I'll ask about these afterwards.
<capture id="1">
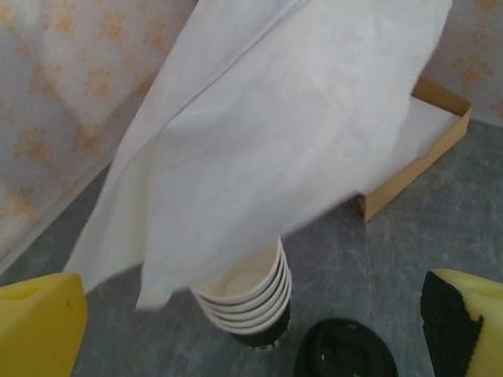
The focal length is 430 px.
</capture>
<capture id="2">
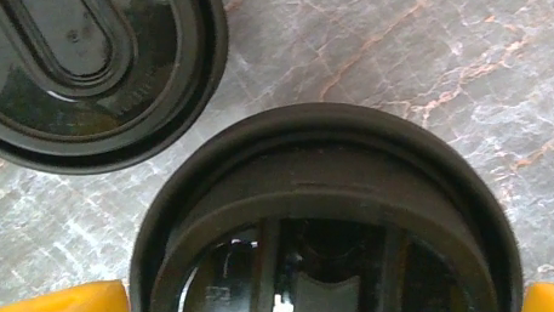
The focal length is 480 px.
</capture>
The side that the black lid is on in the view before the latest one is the right.
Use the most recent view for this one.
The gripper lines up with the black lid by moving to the left.
